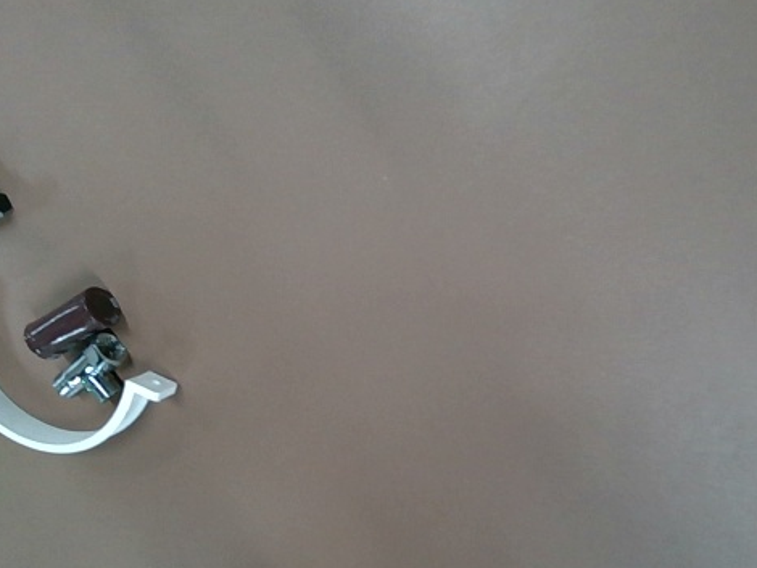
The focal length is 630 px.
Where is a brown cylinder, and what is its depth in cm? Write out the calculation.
Pixel: (86, 314)
Edge pixels: (31, 348), (115, 298)
Size in the image = √((115 - 31)² + (348 - 298)²) = 98 px
Physical size ≈ 6.7 cm
Distance from the camera = focal length × physical size / size in the image = 630 × 6.7 / 98 = 43.1 cm
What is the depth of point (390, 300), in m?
0.398
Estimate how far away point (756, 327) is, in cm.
36.1
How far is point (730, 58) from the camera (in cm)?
32.2
